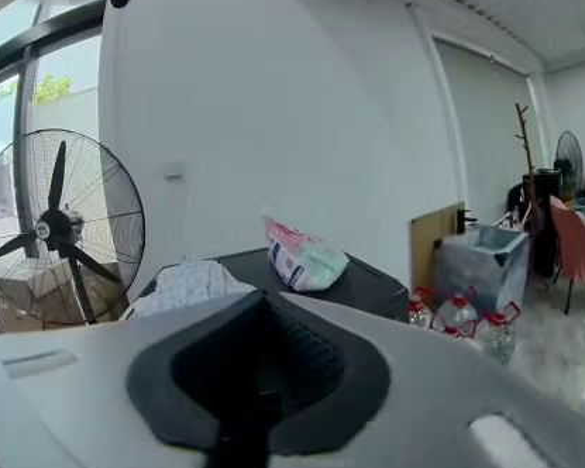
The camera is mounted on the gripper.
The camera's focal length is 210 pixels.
Give me the range from the camera to the surface at (343, 97). No need to be exact.
104cm.
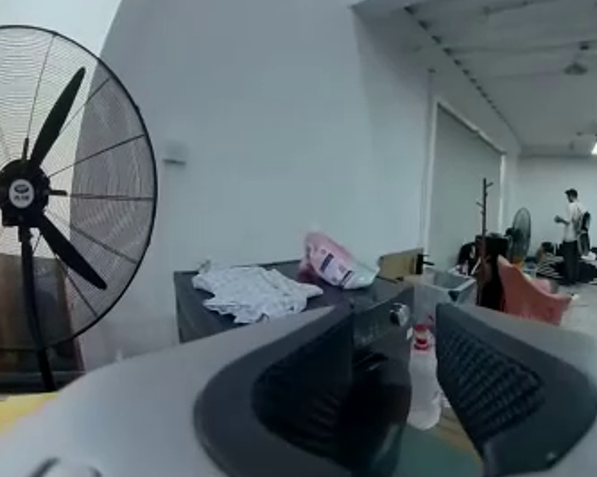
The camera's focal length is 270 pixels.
Give me the range from the camera to the black cabinet at pixel (325, 298). No need to be exact.
73cm.
